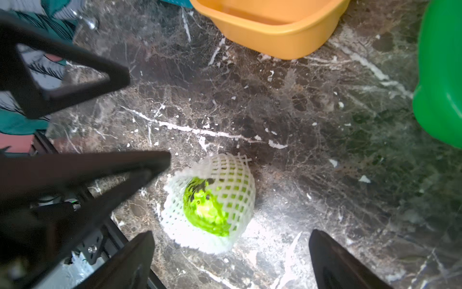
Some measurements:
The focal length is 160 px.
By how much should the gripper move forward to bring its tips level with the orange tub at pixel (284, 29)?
0.084 m
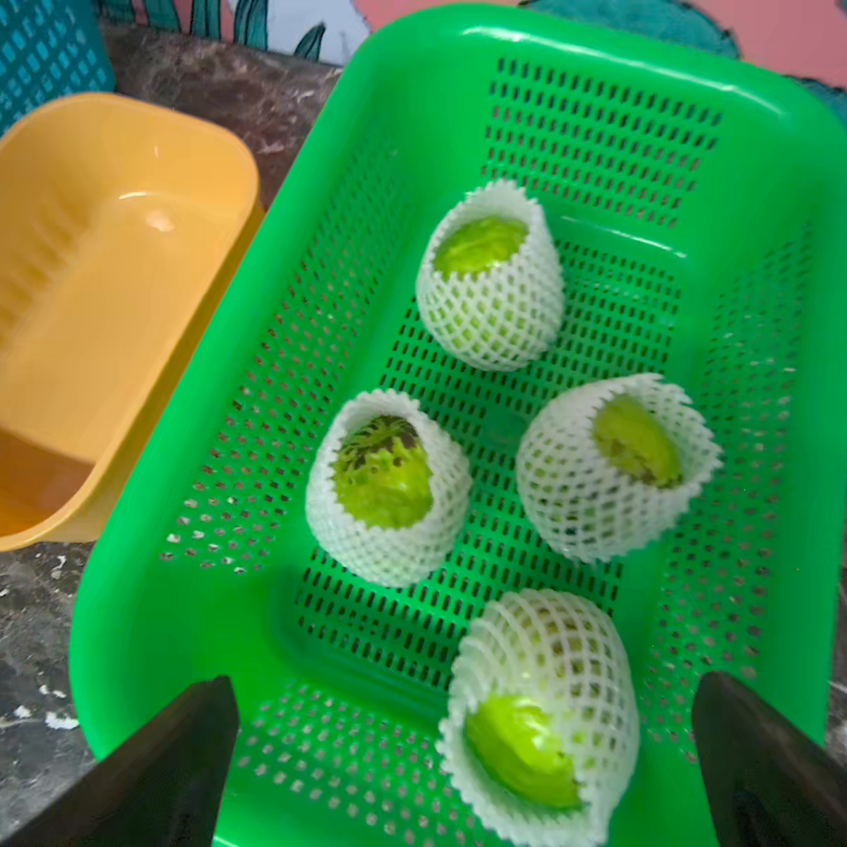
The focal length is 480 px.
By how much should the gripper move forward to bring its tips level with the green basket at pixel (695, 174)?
0.256 m
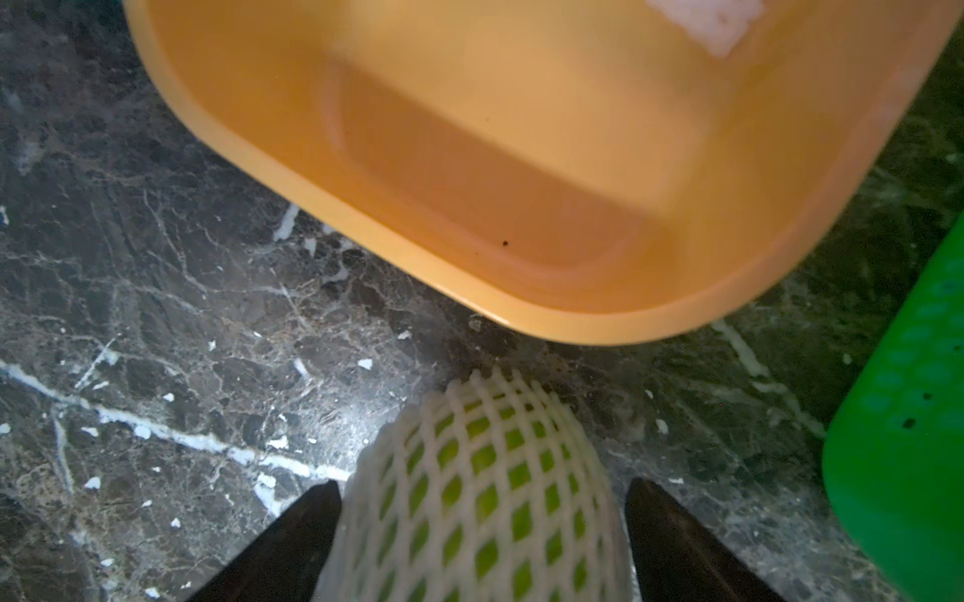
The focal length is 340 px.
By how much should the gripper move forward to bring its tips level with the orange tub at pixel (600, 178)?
0.069 m
